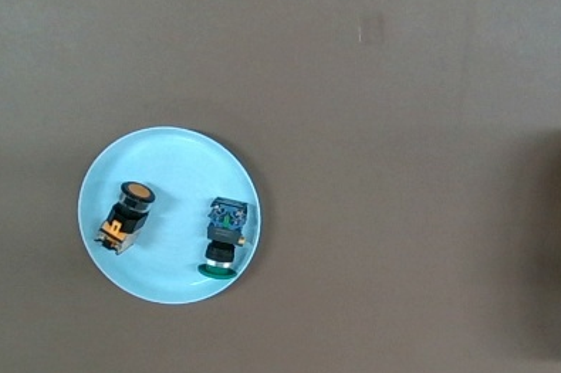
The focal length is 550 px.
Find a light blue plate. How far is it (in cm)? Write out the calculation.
Pixel: (185, 166)
Edge pixels: (78, 214), (260, 214)
Apparent size = 260 - 78 = 182 px
True size ≈ 18.6 cm
Distance from the camera = focal length * true size / apparent size = 550 * 18.6 / 182 = 56.2 cm
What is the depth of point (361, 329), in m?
0.600
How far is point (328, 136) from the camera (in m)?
0.556
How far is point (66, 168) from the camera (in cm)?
56.3
